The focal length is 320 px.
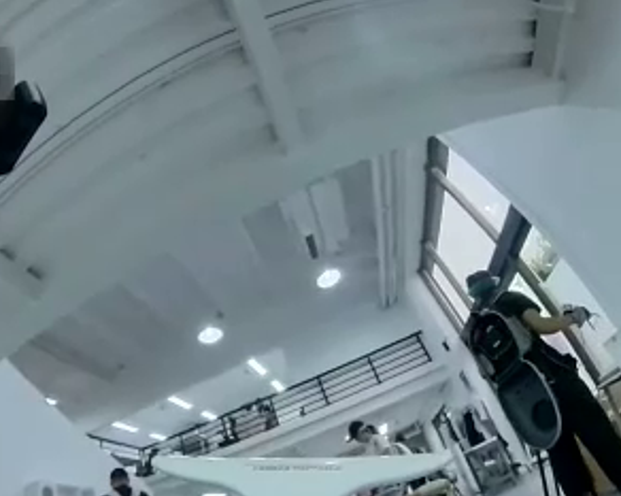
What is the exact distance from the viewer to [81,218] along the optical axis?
1.709 metres

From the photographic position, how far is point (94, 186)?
64.79 inches

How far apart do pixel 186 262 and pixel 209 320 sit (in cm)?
172.3

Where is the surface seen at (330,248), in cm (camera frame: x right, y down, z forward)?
(39.5, -0.7, 642.0)

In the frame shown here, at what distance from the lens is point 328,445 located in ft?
19.632

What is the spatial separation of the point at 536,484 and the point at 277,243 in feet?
18.447

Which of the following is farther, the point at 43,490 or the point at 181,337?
the point at 181,337

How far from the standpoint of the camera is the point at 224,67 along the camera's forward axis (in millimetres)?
1571

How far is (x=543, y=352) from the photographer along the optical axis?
56.96 inches

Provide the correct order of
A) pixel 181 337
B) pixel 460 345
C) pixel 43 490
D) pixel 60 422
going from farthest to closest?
pixel 181 337 → pixel 460 345 → pixel 60 422 → pixel 43 490

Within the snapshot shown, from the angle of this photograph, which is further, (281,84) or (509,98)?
(509,98)

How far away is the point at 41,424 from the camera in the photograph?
295.1cm

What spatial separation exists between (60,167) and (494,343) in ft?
8.371

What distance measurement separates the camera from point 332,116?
6.219 ft

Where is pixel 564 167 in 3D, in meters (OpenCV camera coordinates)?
(1.932, -0.750, 2.245)

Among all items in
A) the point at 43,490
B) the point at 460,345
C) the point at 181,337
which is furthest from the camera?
the point at 181,337

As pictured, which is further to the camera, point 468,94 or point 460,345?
point 460,345

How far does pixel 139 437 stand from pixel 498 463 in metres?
8.346

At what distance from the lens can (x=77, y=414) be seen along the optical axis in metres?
6.666

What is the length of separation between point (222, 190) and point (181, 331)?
593.5cm

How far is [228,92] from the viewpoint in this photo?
166.2 cm

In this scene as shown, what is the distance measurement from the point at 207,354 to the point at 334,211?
173.28 inches

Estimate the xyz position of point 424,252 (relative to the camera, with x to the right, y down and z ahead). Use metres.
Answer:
(2.275, 0.018, 6.433)
